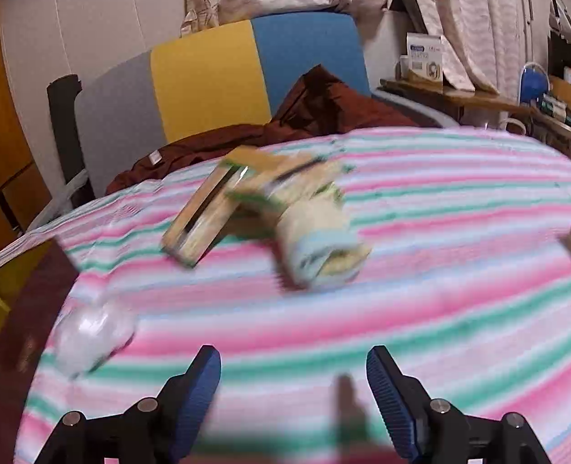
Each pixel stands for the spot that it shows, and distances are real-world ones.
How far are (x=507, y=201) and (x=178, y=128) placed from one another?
0.950m

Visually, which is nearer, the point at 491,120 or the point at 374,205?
the point at 374,205

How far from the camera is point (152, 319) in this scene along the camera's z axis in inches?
7.34

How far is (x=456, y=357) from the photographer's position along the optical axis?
0.126m

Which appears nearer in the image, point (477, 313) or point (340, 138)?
point (477, 313)

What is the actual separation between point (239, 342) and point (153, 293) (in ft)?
0.320

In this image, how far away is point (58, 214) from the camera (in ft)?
2.280

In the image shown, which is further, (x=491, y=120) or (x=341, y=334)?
(x=491, y=120)

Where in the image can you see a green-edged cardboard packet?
(203, 217)

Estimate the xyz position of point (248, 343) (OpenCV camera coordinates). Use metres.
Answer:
(-0.023, 0.068, 0.160)

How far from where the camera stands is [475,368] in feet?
0.383

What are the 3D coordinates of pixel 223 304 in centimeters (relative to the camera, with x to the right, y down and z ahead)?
(-4.4, 5.1, 19.0)

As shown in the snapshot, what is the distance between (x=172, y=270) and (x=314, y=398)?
0.547 ft

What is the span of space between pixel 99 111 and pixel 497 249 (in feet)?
3.935

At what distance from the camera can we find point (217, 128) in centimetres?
89.8

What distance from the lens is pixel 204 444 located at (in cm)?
10.8

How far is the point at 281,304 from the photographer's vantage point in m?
0.183

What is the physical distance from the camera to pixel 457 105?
0.737 metres
